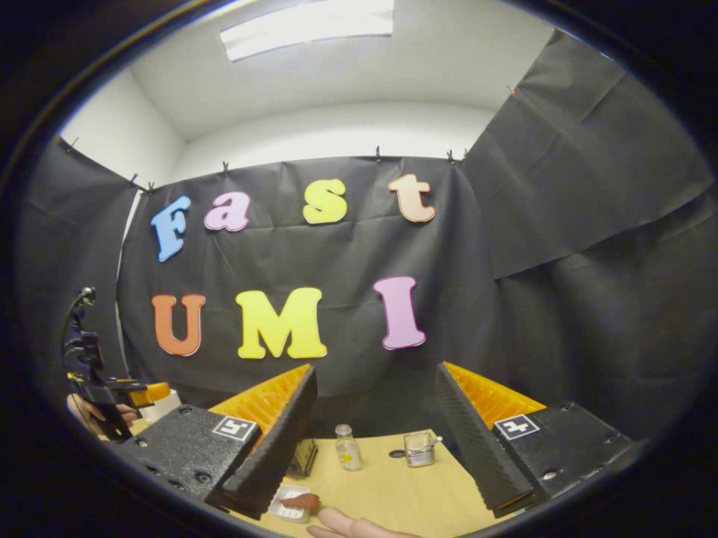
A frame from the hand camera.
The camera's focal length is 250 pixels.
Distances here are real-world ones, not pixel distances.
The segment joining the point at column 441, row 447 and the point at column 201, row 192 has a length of one hundred fifty-eight centimetres.
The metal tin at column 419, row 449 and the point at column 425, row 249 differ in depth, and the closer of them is the metal tin at column 419, row 449.
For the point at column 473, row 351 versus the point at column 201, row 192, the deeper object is the point at column 201, row 192.
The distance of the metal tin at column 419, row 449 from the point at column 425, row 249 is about eighty-three centimetres.
